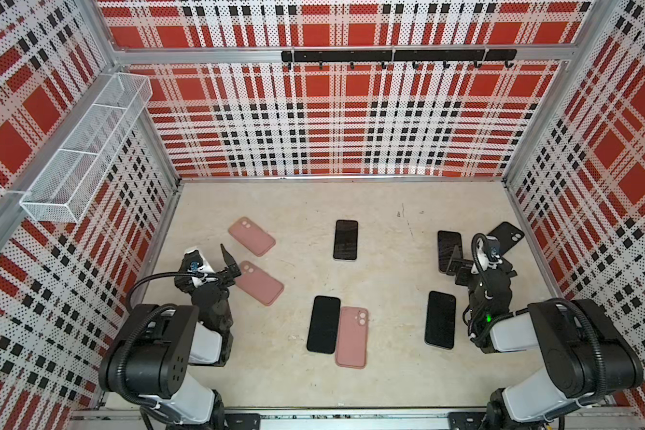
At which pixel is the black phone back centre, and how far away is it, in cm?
(345, 235), 107.7 cm
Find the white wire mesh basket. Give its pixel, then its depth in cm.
(70, 182), 71.1 cm
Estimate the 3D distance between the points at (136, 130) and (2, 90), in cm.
43.8
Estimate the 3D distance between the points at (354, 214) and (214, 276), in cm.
50.5
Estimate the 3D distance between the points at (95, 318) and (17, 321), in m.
0.222
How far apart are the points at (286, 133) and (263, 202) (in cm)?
23.9
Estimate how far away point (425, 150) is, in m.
1.217
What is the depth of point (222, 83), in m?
0.996
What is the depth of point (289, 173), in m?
1.286
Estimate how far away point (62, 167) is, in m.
0.713
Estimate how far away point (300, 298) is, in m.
0.949
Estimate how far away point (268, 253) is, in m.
1.041
